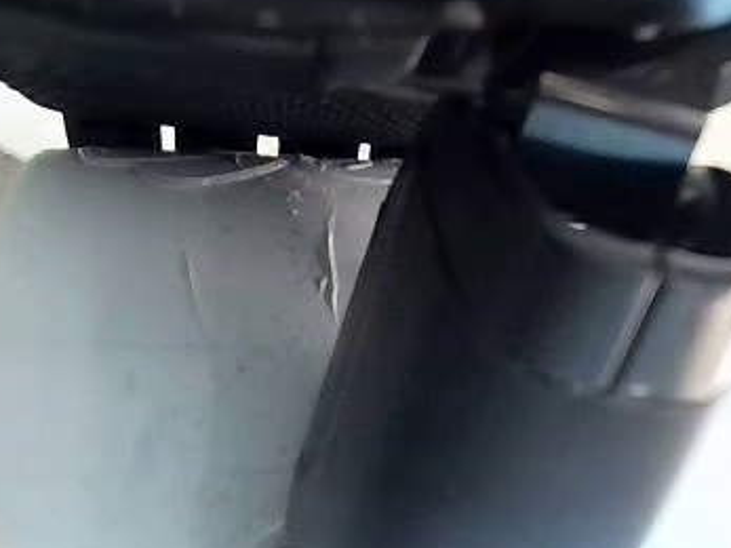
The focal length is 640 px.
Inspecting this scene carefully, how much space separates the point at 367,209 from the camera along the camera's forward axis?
0.10 meters

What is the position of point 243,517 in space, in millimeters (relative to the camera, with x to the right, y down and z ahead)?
(-18, 35, 91)

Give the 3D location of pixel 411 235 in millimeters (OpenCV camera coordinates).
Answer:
(4, -3, 58)

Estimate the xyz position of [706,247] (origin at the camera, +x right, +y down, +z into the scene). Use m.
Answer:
(0.028, -0.002, 0.055)

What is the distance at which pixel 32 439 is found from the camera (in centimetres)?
9.6

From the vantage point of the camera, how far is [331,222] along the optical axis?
0.321 feet

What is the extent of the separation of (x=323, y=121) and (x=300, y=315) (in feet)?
0.09

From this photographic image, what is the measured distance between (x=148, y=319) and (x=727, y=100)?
0.251 feet

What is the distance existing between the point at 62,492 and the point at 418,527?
2.46 inches

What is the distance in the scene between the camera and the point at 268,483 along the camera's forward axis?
91mm

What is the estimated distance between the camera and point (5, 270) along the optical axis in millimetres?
99

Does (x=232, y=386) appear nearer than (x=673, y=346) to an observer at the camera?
No

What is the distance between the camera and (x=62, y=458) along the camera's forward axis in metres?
0.10

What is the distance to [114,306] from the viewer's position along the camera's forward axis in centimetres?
9.5

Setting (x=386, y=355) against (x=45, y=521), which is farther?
(x=45, y=521)

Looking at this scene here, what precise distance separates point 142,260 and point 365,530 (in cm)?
5.5

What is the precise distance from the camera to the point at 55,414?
0.311 ft

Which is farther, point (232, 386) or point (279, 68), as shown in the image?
point (232, 386)

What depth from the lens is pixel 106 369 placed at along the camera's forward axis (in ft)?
0.31

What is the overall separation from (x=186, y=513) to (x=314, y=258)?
0.138ft

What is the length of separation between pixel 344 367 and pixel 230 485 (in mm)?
36
